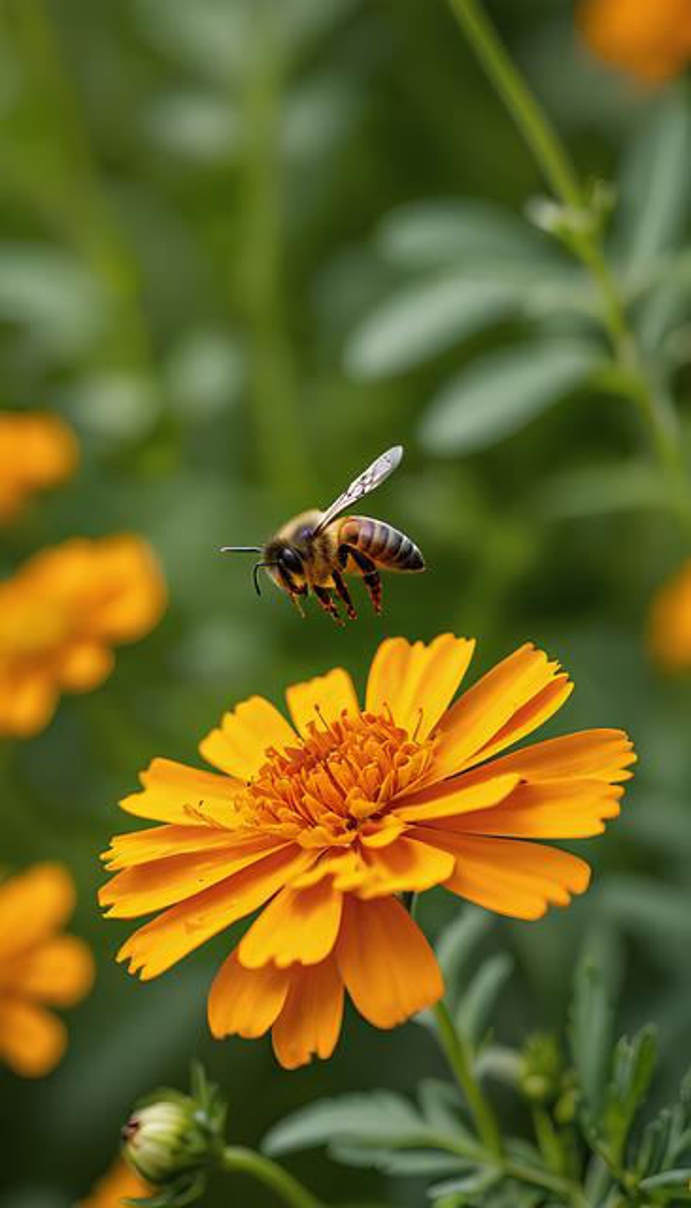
1. need width of the blurred leaf at pixel (459, 236)
[millimetres] Leave out the unit.
8
2. The orange marigold flower at pixel (357, 835), length end to end in millimetres? Leave out the unit.
43
3. How wide is the serrated leaf at pixel (505, 393) where the fingers would close on it in millimetres? Leave out the unit.
9
4. 30 millimeters of clearance, enough for the bee in flight at pixel (337, 548)? Yes or no?
yes
5. Please tell me the depth of the serrated leaf at pixel (505, 393) as seen from the camera. [millimetres] Leave out the unit.
310
6. Let me know the depth of the orange marigold flower at pixel (357, 835). [millimetres] Leave out the unit.
206
